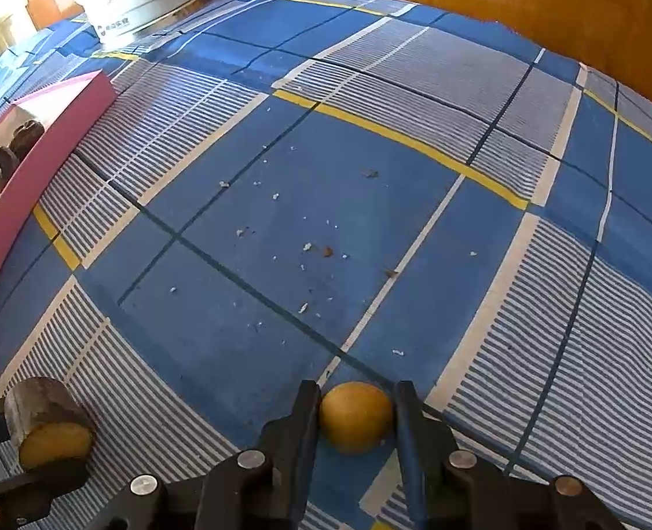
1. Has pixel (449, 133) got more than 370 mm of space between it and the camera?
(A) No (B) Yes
A
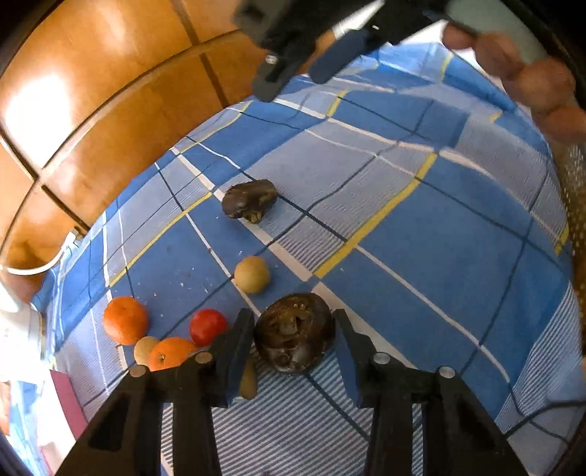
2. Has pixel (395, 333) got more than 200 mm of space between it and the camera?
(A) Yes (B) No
B
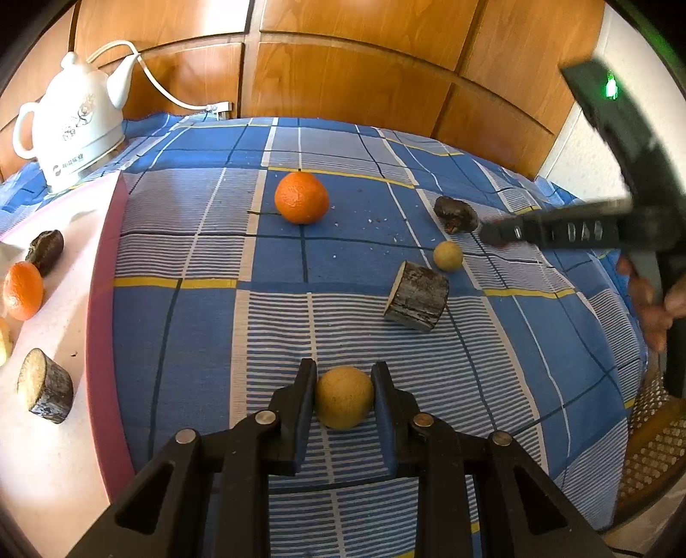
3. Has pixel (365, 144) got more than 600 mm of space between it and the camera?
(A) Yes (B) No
B
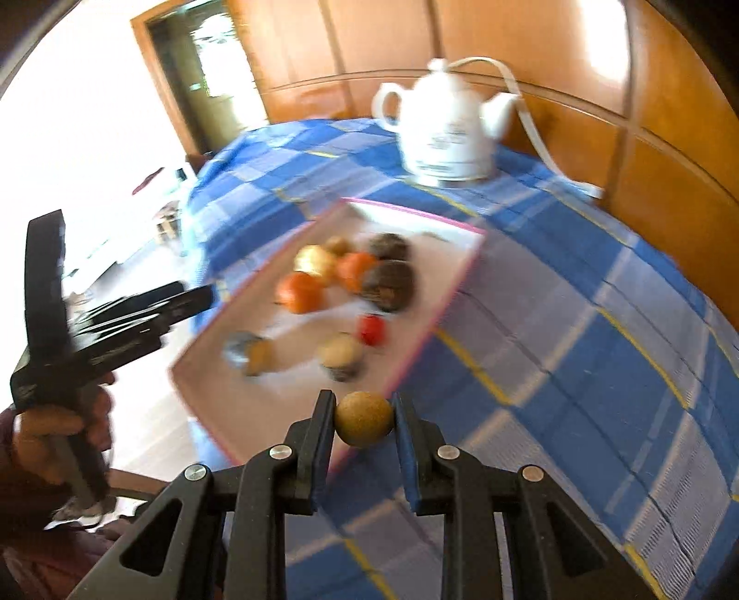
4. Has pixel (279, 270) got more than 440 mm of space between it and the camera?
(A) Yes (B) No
B
